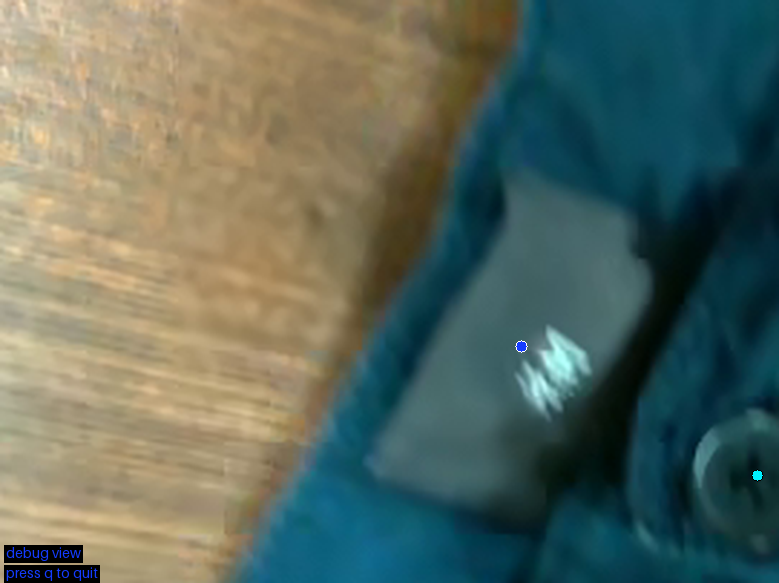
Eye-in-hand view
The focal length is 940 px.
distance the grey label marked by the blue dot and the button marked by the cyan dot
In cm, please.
4.1 centimetres.

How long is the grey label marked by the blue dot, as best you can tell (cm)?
4.4 centimetres.

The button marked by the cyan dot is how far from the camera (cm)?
12.9 centimetres.

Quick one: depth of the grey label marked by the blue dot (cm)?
11.7 centimetres.

